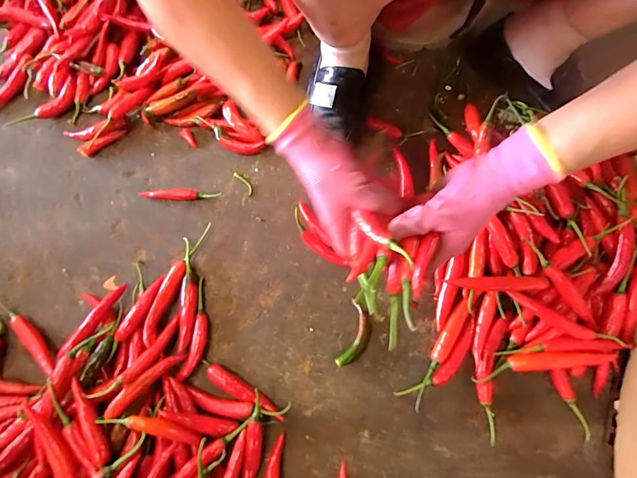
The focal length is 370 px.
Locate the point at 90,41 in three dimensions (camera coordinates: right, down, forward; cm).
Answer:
(-36.6, -31.6, 59.1)

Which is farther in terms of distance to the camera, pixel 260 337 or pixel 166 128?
pixel 166 128

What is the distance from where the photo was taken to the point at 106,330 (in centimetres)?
49.0

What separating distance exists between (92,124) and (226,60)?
0.360 metres

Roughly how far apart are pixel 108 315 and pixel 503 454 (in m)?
0.549

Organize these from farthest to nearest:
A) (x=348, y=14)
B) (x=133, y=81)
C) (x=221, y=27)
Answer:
(x=133, y=81) > (x=348, y=14) > (x=221, y=27)

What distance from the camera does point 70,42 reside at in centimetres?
59.3

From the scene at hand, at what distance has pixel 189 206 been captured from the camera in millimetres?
556

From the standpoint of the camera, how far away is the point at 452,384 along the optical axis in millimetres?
485

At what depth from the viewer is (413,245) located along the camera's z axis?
375 millimetres

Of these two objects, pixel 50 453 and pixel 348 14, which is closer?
pixel 348 14

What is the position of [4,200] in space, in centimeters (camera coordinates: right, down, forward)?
(-47.6, -5.8, 56.0)

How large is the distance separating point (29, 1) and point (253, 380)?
709 mm

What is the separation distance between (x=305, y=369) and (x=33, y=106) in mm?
590

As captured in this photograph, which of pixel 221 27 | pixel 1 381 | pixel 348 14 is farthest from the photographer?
pixel 1 381

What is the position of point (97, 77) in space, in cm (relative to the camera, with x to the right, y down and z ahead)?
(-35.9, -26.3, 60.0)

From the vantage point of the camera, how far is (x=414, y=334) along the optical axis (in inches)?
19.95

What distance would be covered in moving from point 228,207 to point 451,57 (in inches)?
17.27

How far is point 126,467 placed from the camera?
0.420 meters

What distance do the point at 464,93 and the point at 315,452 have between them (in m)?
0.574

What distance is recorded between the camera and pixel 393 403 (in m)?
0.491

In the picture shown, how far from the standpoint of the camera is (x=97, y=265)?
534 millimetres

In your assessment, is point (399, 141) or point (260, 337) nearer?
point (260, 337)
